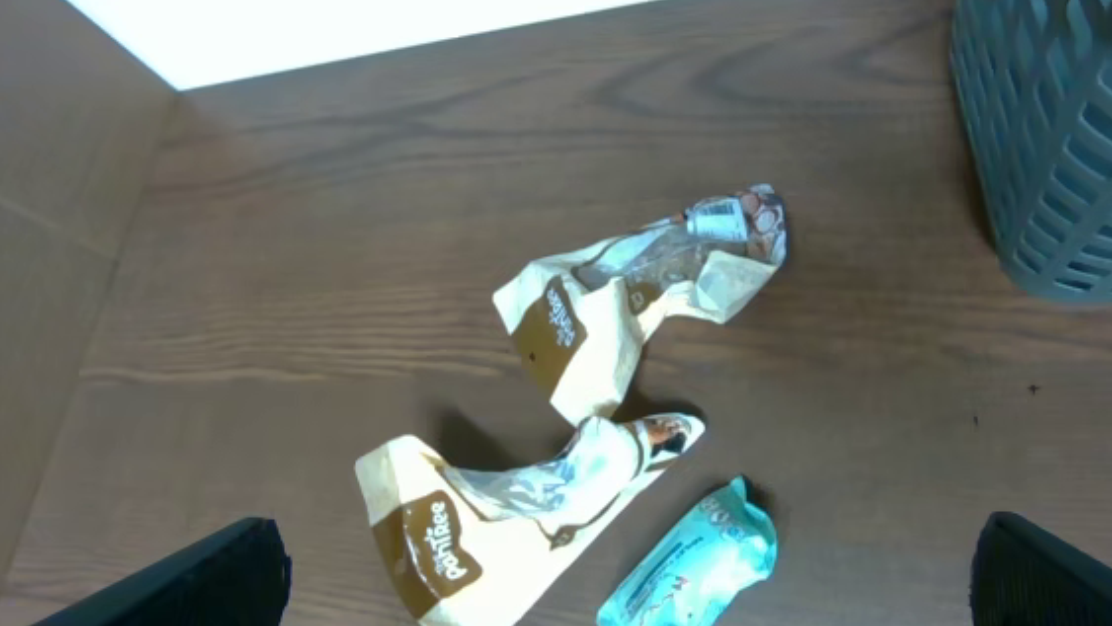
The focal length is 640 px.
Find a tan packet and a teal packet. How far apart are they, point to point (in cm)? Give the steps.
Tan packet: at (587, 303), depth ≈ 42.2 cm
Teal packet: at (714, 555), depth ≈ 35.4 cm
Difference across the image ≈ 15.9 cm
Depth difference = 42.2 - 35.4 = 6.8 cm
Distance = sqrt(difference across the image^2 + depth difference^2) = sqrt(15.9^2 + 6.8^2) = 17.3 cm
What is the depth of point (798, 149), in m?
0.484
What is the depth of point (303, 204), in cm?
61.2
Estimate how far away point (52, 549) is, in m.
0.551
